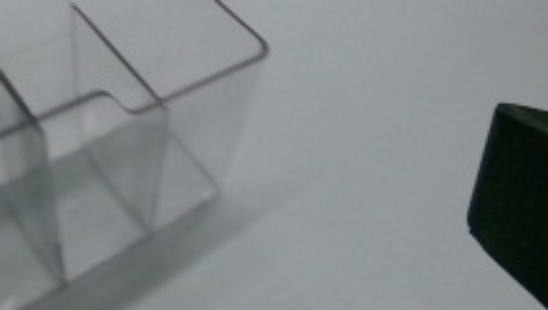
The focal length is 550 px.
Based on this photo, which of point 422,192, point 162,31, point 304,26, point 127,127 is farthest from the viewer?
point 304,26

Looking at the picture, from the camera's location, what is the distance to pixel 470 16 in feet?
1.290

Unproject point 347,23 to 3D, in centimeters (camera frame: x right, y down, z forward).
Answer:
(4.4, -8.2, 35.6)

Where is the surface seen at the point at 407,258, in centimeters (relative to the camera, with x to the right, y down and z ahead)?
(5.8, 4.7, 25.6)

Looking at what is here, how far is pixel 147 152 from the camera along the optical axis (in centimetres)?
17.5

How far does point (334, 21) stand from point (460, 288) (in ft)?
0.591

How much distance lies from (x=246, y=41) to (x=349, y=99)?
13.4 cm

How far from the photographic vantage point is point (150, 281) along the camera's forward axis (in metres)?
0.216

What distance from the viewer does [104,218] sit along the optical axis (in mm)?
194

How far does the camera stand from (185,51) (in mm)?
215

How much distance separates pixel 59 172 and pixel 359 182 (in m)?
0.163

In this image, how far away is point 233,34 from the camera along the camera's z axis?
0.630ft

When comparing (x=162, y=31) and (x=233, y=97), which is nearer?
(x=233, y=97)

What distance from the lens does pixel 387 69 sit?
13.27 inches

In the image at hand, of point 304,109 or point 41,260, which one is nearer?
point 41,260

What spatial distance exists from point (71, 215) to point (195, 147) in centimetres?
5.0

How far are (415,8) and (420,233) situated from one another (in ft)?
0.587

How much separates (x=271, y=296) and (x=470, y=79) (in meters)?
0.199

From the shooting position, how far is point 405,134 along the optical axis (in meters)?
0.306

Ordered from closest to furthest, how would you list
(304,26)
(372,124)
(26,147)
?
1. (26,147)
2. (372,124)
3. (304,26)

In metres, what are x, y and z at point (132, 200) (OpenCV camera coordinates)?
(-0.052, 0.017, 0.196)

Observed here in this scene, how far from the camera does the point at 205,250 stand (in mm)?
231

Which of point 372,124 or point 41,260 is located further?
point 372,124
